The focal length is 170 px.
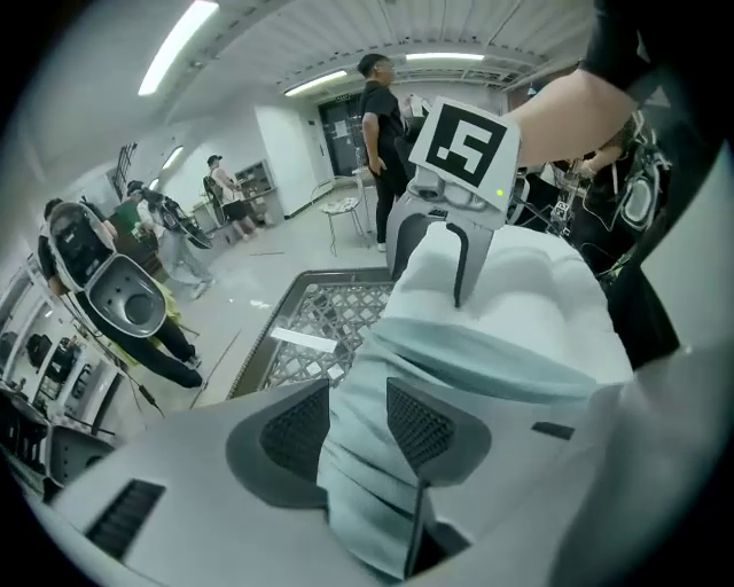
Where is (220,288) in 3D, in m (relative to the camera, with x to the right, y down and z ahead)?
(-1.772, -0.070, 1.798)

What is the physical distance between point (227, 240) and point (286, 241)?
1673 millimetres

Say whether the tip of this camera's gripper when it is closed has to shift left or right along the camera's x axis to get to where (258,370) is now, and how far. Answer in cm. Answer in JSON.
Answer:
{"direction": "left", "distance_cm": 21.7}

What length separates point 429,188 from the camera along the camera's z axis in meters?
0.15

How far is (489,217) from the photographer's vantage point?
0.13 m

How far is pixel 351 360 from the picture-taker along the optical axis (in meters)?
0.30

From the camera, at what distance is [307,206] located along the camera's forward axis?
3682mm

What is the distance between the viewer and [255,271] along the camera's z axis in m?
1.93

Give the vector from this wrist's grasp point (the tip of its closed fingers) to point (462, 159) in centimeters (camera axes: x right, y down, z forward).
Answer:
(7.7, -16.8, 0.3)

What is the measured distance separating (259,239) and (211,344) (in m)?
2.15

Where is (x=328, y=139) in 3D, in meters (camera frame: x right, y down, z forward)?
(-0.949, -4.309, 3.789)

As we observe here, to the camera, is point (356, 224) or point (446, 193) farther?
point (356, 224)

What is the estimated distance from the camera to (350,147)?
3.92 metres

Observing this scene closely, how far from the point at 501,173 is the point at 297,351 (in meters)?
0.40

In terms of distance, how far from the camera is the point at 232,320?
54.01 inches

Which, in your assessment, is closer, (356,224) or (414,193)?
(414,193)

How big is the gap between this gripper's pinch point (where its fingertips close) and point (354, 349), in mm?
212

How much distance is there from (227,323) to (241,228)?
7.980 feet

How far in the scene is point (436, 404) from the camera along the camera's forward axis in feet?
0.23

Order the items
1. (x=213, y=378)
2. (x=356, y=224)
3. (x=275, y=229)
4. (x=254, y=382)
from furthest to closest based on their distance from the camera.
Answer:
(x=275, y=229)
(x=356, y=224)
(x=213, y=378)
(x=254, y=382)

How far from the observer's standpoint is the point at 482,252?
0.490ft

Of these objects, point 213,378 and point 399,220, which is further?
point 213,378

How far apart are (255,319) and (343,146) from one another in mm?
5068

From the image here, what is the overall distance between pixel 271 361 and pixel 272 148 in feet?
12.69

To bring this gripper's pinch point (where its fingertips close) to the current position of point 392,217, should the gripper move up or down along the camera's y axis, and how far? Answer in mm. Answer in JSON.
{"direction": "up", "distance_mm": 146}

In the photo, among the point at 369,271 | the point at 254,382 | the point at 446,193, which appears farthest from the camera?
the point at 369,271

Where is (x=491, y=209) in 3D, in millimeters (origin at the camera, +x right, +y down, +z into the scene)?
(120, -79, 129)
